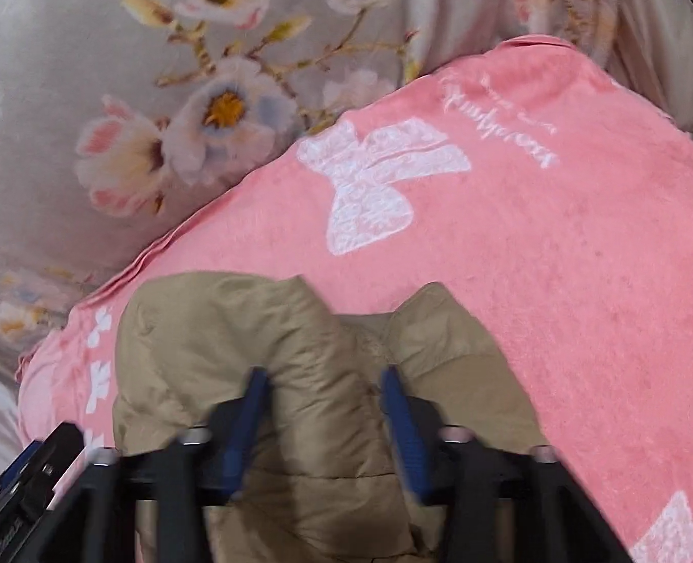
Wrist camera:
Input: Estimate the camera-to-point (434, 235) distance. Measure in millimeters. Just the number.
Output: 323
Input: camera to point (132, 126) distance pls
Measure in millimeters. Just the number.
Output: 334
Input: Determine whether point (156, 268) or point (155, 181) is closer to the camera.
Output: point (155, 181)
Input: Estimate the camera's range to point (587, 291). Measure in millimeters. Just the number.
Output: 219
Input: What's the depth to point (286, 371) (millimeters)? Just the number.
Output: 114
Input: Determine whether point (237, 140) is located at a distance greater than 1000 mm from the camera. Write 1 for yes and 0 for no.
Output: 0
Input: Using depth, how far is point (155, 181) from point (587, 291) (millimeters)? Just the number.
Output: 584
